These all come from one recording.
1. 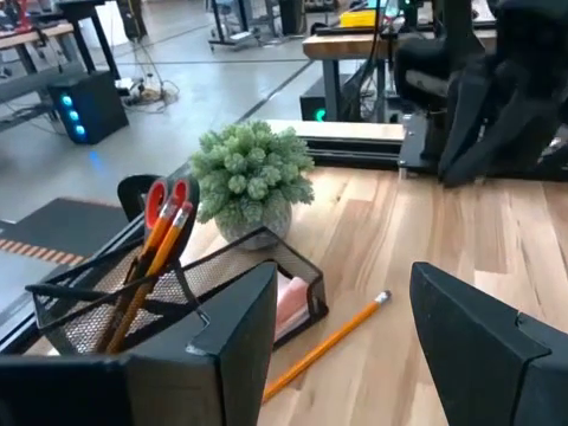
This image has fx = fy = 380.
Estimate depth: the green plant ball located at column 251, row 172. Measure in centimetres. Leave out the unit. 41.2
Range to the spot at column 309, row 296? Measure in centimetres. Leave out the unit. 35.3
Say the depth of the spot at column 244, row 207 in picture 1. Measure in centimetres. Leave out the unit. 40.3
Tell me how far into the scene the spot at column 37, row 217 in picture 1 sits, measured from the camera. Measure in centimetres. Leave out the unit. 240.1
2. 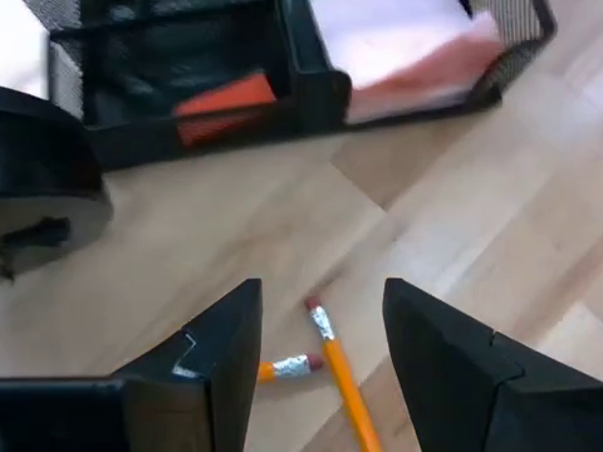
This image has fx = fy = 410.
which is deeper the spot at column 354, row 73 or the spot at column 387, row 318 spot at column 354, row 73
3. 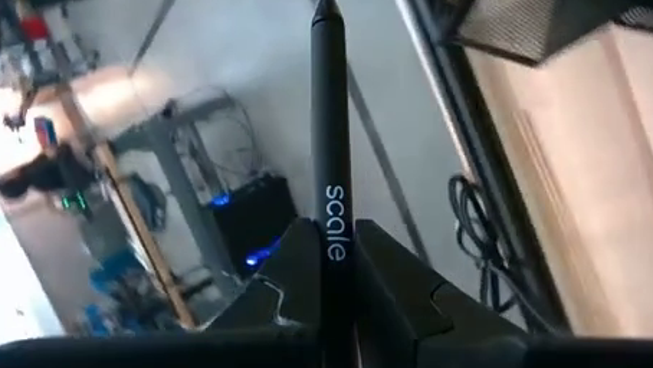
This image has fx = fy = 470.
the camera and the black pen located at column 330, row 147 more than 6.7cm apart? yes
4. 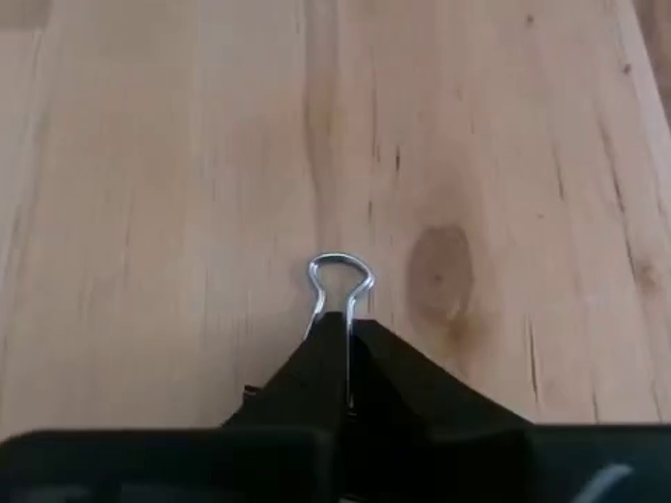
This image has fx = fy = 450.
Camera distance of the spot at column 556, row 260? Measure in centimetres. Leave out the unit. 10.2
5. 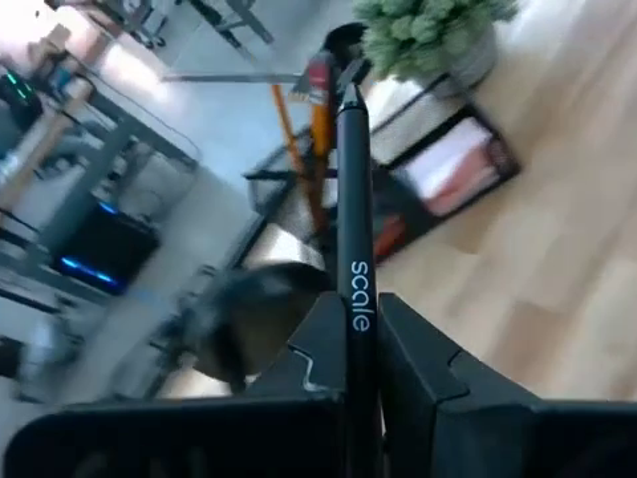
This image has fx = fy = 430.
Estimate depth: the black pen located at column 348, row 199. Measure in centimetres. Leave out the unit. 10.8
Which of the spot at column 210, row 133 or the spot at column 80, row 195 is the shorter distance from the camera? spot at column 80, row 195
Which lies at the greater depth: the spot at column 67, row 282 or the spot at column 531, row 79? spot at column 67, row 282
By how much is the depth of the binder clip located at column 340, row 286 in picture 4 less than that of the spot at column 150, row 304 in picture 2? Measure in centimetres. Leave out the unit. 8.1
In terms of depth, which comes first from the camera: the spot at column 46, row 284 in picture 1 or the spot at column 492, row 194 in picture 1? spot at column 46, row 284 in picture 1
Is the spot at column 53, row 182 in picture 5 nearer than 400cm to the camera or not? yes
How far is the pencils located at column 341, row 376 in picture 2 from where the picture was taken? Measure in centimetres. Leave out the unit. 17.0
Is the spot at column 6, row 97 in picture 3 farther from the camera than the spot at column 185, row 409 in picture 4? yes
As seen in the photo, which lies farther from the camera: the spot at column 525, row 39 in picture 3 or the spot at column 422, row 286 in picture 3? spot at column 525, row 39 in picture 3
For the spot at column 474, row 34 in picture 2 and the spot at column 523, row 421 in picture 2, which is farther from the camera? spot at column 474, row 34 in picture 2
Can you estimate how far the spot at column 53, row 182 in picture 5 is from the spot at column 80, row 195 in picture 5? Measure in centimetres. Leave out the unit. 26.8
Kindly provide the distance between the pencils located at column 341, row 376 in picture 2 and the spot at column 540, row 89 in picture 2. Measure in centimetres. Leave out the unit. 17.7
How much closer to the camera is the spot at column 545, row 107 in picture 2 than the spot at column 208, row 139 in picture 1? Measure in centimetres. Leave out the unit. 22.0
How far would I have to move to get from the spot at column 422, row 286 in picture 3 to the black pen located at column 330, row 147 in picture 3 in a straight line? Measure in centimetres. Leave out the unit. 3.9
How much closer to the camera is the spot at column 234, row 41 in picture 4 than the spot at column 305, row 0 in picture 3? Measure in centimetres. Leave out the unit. 180.5
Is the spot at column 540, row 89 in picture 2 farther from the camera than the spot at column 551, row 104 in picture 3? no
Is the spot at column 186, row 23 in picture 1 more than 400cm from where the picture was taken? yes
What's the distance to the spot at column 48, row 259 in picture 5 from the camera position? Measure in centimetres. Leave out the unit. 281.2
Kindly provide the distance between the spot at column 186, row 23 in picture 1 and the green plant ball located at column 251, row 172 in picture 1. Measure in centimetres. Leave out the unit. 637.7
